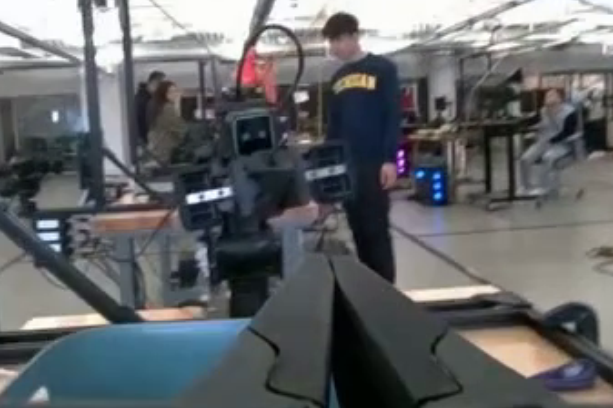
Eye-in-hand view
> The blue bin @ column 100, row 365 sits on which side of the fingers, left or right? Format: JSON
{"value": "left"}
> What's the end-effector-frame vertical offset between the gripper's line and the blue bin @ column 100, row 365, in meters? Format: JSON Count up as positive.
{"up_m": -0.269}
> Project the fingertip-to-blue bin @ column 100, row 365 vector onto the approach axis: how long is it, in meters? Format: JSON
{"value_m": 0.319}
